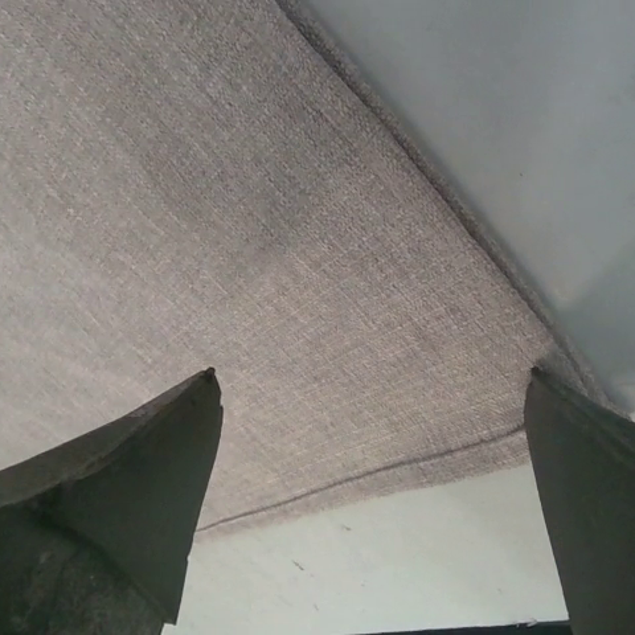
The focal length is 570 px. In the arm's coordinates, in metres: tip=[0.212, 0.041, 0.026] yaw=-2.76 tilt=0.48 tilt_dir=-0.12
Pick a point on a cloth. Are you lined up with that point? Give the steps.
Cloth: pixel (126, 208)
Where the gripper would land: (397, 343)
Offset right in the image: about -0.090 m
Offset up in the image: about 0.023 m
Image right, in the arm's axes = (cos(yaw), sin(yaw)) = (cos(-2.76), sin(-2.76)) = (-0.928, -0.372)
Image up, in the arm's axes = (-sin(yaw), cos(yaw)) = (0.372, -0.928)
Move = offset right * image right + offset up * image up = -0.090 * (-0.928, -0.372) + 0.023 * (0.372, -0.928) = (0.092, 0.012) m
Goal = tip + move = (0.212, 0.041) + (0.092, 0.012) = (0.304, 0.053) m
Distance to move = sqrt(0.092^2 + 0.012^2) = 0.093 m
Lined up (within 0.02 m)? 0.093 >= 0.02, so no
